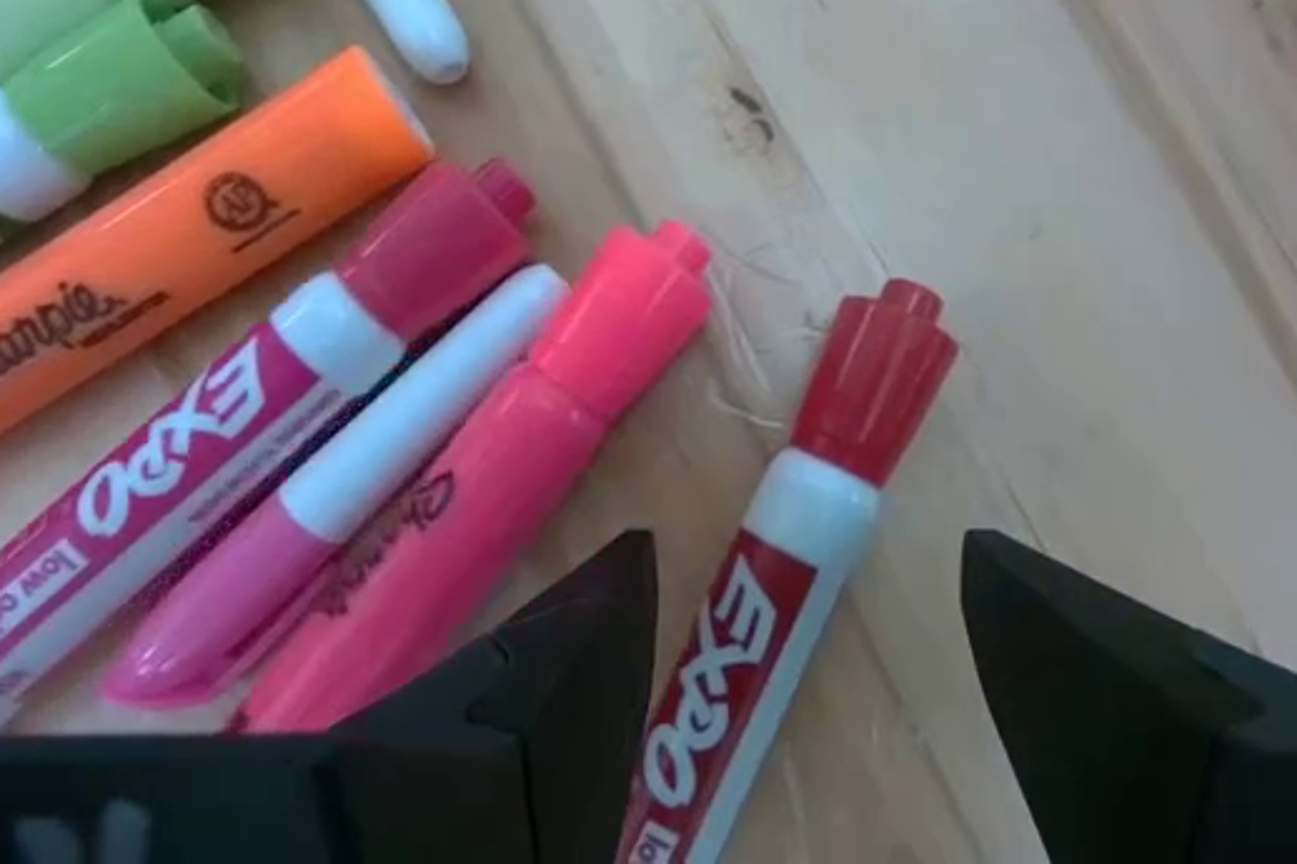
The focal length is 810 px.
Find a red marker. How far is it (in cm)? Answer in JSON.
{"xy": [789, 577], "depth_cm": 11.1}
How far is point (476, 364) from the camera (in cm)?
11.7
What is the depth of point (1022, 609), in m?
0.086
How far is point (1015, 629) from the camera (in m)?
0.088
